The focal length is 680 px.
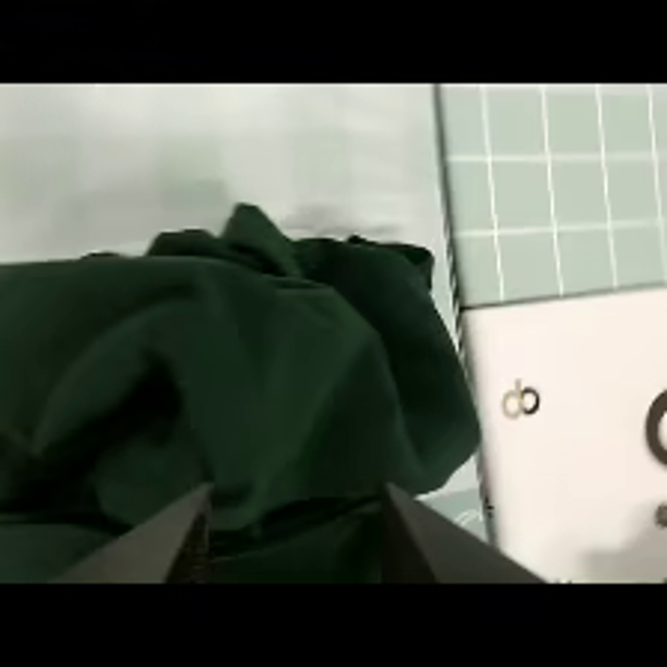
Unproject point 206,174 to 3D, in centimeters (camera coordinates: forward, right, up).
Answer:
(39.4, -4.8, 11.3)

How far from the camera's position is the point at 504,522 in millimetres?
472

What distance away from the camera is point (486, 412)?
1.527ft

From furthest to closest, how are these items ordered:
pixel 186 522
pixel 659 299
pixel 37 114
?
pixel 659 299 → pixel 37 114 → pixel 186 522

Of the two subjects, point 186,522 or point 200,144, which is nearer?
point 186,522

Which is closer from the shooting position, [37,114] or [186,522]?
[186,522]

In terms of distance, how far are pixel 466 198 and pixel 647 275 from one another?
0.167 m

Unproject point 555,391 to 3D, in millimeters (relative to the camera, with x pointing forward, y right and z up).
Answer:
(485, 189, -15)

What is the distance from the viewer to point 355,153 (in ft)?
1.400

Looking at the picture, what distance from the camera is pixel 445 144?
453 mm

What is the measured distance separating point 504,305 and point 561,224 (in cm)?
7.7

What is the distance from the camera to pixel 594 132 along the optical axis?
49.9 cm

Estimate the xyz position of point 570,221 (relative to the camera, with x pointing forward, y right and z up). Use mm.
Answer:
(491, 201, 107)

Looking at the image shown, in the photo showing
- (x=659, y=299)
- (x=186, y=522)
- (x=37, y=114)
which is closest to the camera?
(x=186, y=522)

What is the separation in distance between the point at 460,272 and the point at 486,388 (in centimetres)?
8.1

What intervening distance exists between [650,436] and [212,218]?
36.5 centimetres

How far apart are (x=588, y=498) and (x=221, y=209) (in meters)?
0.332

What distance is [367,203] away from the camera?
1.415ft

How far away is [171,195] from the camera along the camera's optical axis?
38.7 centimetres

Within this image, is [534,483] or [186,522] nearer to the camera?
[186,522]

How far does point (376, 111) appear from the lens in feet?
1.424

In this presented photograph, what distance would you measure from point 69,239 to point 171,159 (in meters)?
0.073

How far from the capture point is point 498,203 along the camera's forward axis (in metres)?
0.469
